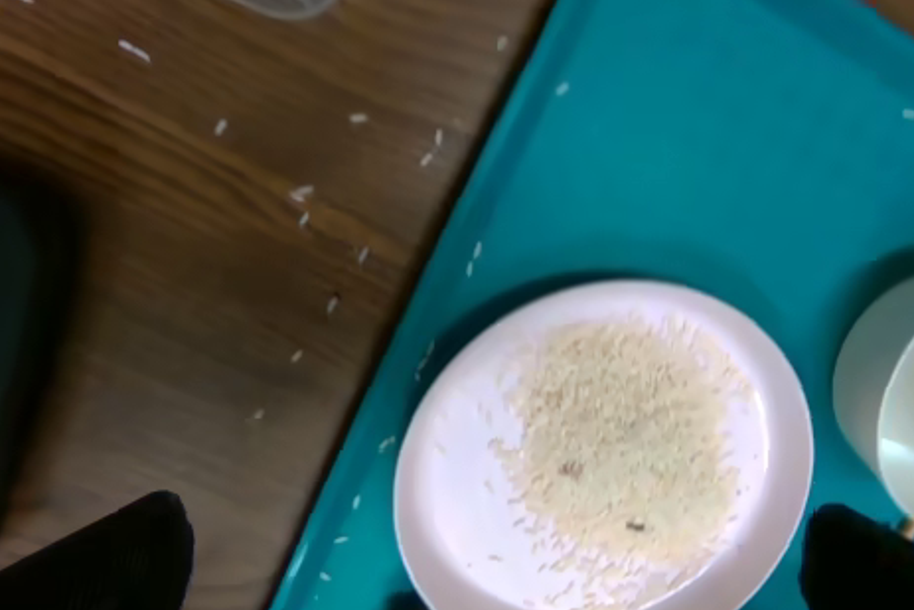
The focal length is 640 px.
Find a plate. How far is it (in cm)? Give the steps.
Location: (508, 603)
Opposite edges: (397, 467), (810, 467)
Apparent size = 810 - 397 = 413 px
Real size ≈ 18.4 cm
Depth = focal length × real size / apparent size = 640 × 18.4 / 413 = 28.5 cm
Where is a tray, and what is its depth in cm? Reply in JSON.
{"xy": [766, 160], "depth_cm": 27.3}
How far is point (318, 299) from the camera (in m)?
0.259
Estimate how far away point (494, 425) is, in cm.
27.0
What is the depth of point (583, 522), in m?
0.291
